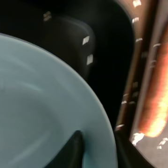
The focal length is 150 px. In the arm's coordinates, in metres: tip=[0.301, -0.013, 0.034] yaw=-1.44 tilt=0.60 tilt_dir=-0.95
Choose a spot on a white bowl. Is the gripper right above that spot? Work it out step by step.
White bowl: pixel (18, 94)
Where the gripper would land: (72, 114)
Offset right in the image ≈ -0.040 m
Offset up in the image ≈ 0.025 m
Image right, in the arm's axes = (cos(yaw), sin(yaw)) = (cos(-1.44), sin(-1.44)) = (0.130, -0.991)
Image up, in the arm's axes = (-sin(yaw), cos(yaw)) = (0.991, 0.130)
Move = offset right × image right + offset up × image up = -0.040 × (0.130, -0.991) + 0.025 × (0.991, 0.130) = (0.020, 0.043) m
Target = tip + move = (0.301, -0.013) + (0.020, 0.043) = (0.321, 0.030) m
Distance to move = √(0.020² + 0.043²) = 0.047 m
Lined up (within 0.02 m)? 0.047 ≥ 0.02, so no
